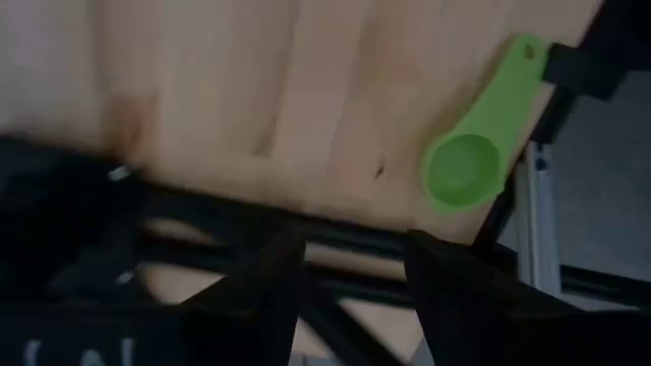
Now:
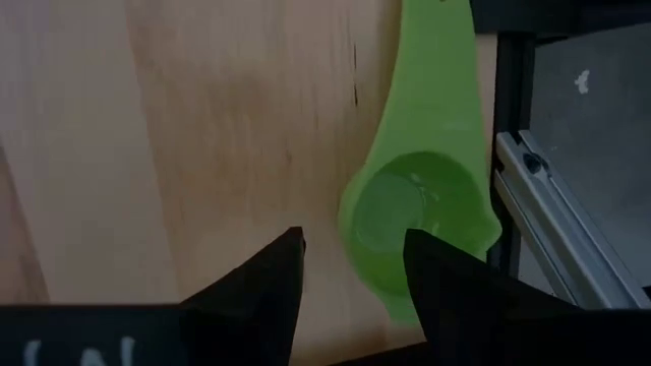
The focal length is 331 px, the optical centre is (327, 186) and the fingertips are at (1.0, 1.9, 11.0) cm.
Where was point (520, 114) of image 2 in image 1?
[549, 134]
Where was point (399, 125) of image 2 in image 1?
[474, 120]
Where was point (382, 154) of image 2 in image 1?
[461, 130]
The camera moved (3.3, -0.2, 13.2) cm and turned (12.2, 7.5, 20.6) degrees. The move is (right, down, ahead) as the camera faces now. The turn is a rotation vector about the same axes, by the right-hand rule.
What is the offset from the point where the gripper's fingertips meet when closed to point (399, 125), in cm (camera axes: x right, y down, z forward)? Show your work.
Same point in image 1: (474, 120)
Lens distortion: small, but the shift is too small to rely on once the turn is undone
Estimated depth ~ 12.6 cm
Right of the camera = (x - centre x) * depth / focal length = (399 - 327) * 12.6 / 331 = 2.7 cm
Down from the camera = (y - centre y) * depth / focal length = (125 - 186) * 12.6 / 331 = -2.3 cm
From the fingertips = (right, down, depth) - fingertips = (2.7, -2.3, 12.6) - (1.0, 1.9, 11.0) = (1.7, -4.2, 1.6) cm
Would closing now pinch that exact spot? no
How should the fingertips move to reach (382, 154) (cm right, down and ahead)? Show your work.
Same point in image 1: (461, 130)
Lens distortion: small, but the shift is too small to rely on once the turn is undone
Estimated depth ~ 12.5 cm
Right of the camera = (x - centre x) * depth / focal length = (382 - 327) * 12.5 / 331 = 2.1 cm
Down from the camera = (y - centre y) * depth / focal length = (154 - 186) * 12.5 / 331 = -1.2 cm
From the fingertips = (right, down, depth) - fingertips = (2.1, -1.2, 12.5) - (1.0, 1.9, 11.0) = (1.1, -3.1, 1.5) cm
Would closing now pinch that exact spot? no
